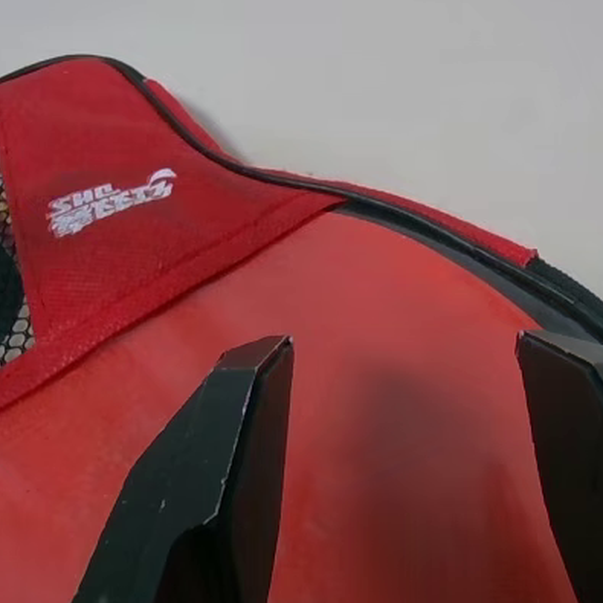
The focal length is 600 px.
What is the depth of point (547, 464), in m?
0.09
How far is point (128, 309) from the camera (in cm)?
14.9
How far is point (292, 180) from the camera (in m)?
0.17
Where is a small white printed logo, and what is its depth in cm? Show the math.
Location: (110, 202)
Endpoints: (49, 221), (170, 181)
Apparent span = sqrt((170 - 49)**2 + (221 - 181)**2) = 127 px
True span ~ 3.6 cm
Depth = focal length * true span / apparent span = 600 * 3.6 / 127 = 17.0 cm
